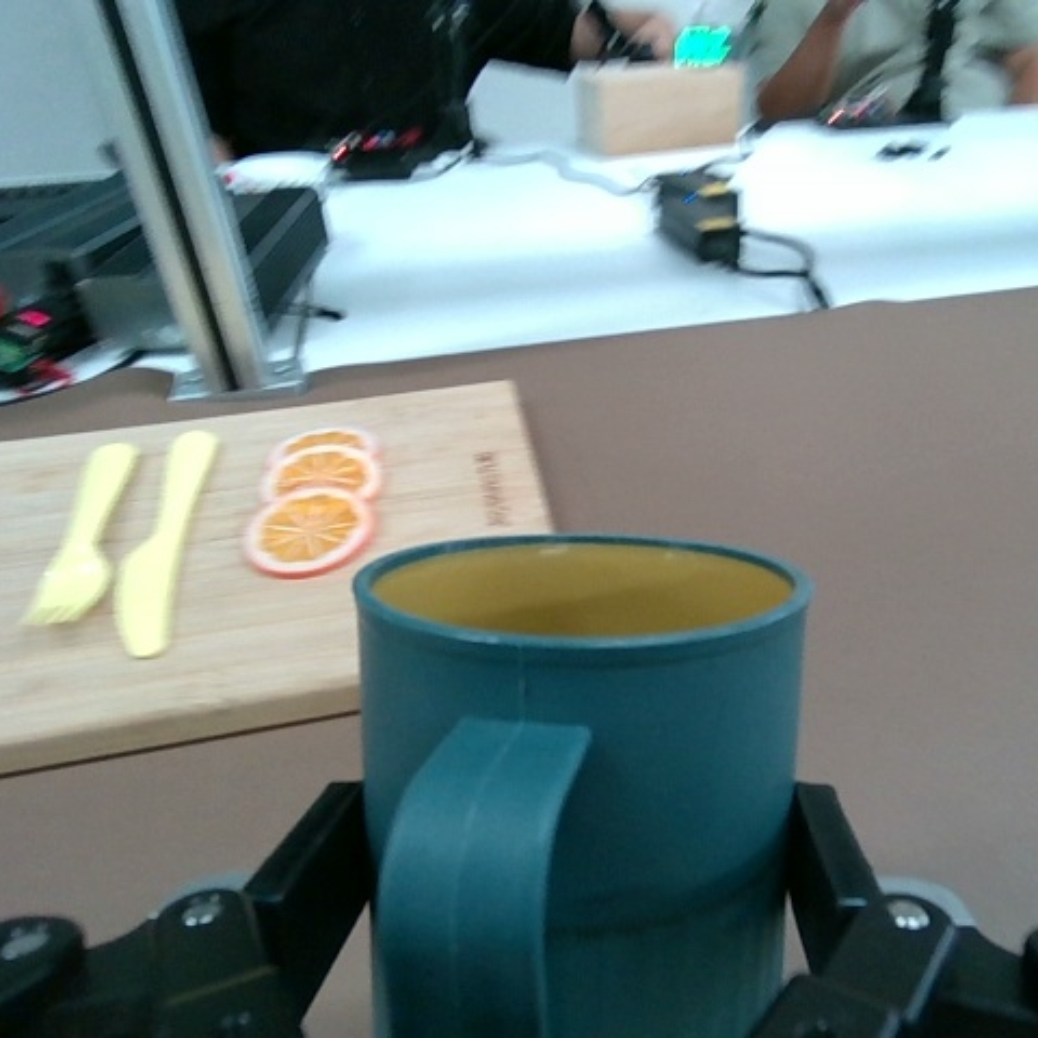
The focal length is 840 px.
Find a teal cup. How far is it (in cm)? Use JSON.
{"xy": [578, 697], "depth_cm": 11.1}
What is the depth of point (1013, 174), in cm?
105.1
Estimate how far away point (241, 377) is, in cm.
53.2
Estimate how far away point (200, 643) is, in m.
0.33
